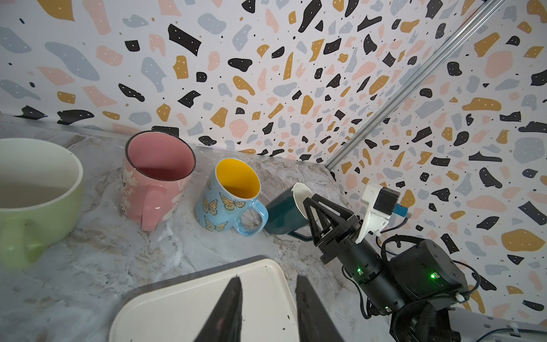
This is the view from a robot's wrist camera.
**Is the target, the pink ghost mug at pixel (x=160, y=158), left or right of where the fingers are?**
left

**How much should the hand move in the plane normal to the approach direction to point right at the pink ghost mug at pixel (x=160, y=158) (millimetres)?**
left: 171, down: 21

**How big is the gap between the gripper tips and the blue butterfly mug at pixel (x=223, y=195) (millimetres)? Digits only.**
218

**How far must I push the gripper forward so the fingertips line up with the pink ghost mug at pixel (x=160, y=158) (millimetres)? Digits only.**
228

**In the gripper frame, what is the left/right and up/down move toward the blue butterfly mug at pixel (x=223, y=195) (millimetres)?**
left: 70, down: 66

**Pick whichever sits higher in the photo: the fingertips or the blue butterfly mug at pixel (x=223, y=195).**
the blue butterfly mug at pixel (x=223, y=195)

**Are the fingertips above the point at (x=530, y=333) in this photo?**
yes

